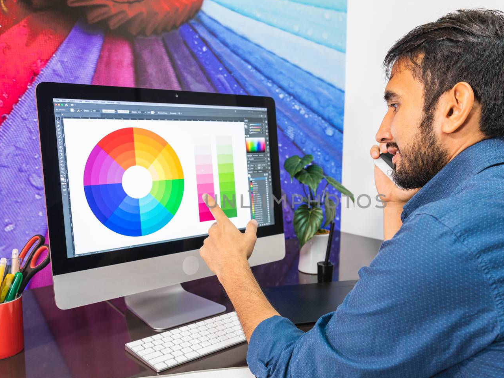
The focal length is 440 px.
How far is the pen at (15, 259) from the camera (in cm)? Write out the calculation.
Opposite edges: (15, 248), (15, 273)
Actual size parallel to the image plane: about 4.7 cm
Size in pixels = 273 - 248 = 25 px
Distance from the camera = focal length * actual size / size in pixels = 440 * 4.7 / 25 = 82.7 cm
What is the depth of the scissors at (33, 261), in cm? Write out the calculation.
Opposite edges: (42, 235), (17, 295)
Actual size parallel to the image plane: about 13.1 cm
Size in pixels = sqrt((42 - 17)^2 + (295 - 235)^2) = 65 px
Distance from the camera = focal length * actual size / size in pixels = 440 * 13.1 / 65 = 88.7 cm
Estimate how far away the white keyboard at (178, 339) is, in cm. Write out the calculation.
Opposite edges: (138, 359), (241, 327)
Actual size parallel to the image plane: about 20.6 cm
Size in pixels = sqrt((241 - 138)^2 + (359 - 327)^2) = 108 px
Distance from the camera = focal length * actual size / size in pixels = 440 * 20.6 / 108 = 83.9 cm
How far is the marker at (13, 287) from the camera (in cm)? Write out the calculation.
Opposite edges: (20, 271), (8, 301)
Actual size parallel to the image plane: about 5.8 cm
Size in pixels = sqrt((20 - 8)^2 + (301 - 271)^2) = 32 px
Distance from the camera = focal length * actual size / size in pixels = 440 * 5.8 / 32 = 79.8 cm
